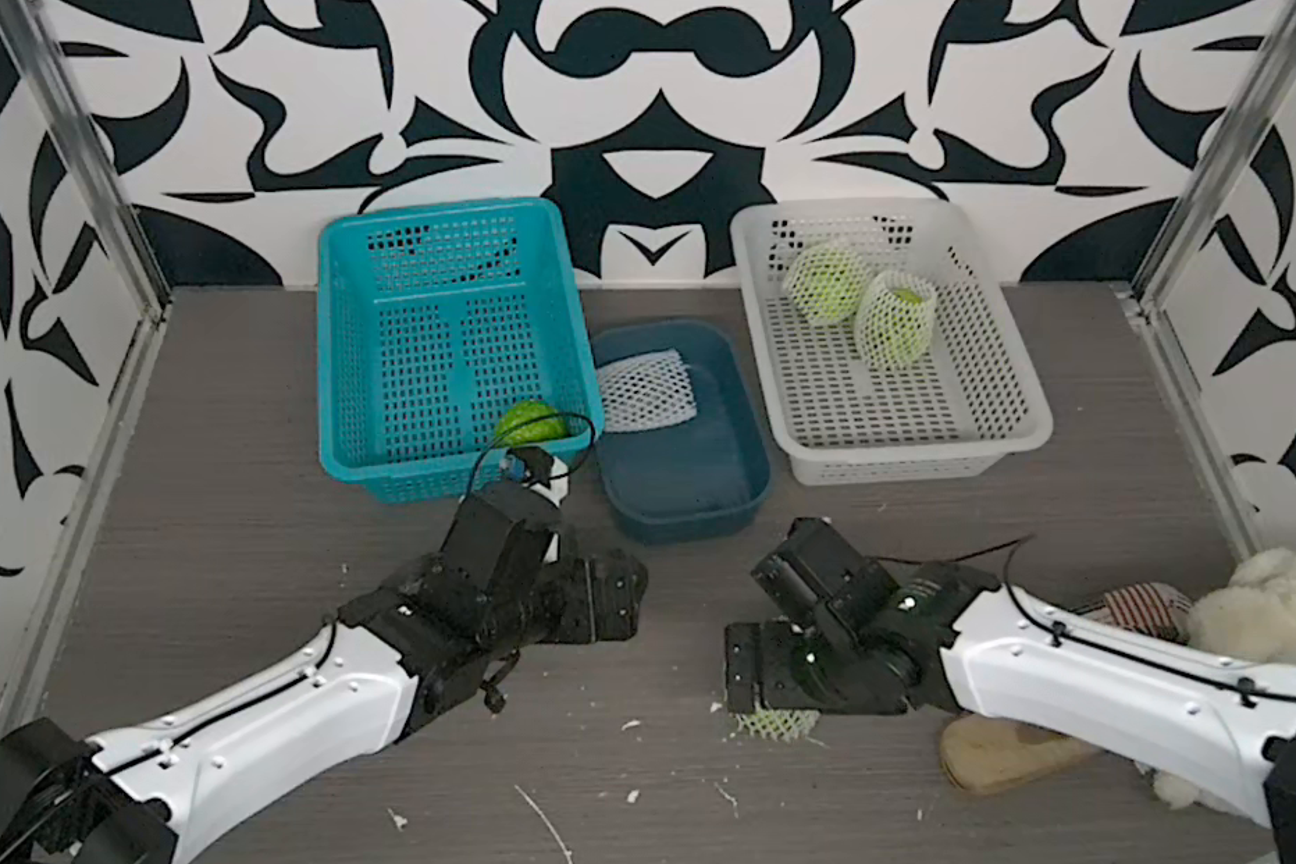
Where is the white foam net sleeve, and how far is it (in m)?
(823, 278), 1.137 m
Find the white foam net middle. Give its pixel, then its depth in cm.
(893, 320), 110.2 cm
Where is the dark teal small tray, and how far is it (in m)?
(686, 438), 1.106 m
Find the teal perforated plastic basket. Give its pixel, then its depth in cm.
(437, 320), 119.5 cm
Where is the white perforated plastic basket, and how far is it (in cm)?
(890, 344), 111.6 cm
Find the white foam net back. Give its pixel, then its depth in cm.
(651, 388), 108.4 cm
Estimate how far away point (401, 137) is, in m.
1.12
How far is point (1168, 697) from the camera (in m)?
0.51
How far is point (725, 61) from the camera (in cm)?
105.5
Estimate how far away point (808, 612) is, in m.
0.70
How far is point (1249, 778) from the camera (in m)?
0.47
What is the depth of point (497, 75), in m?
1.06
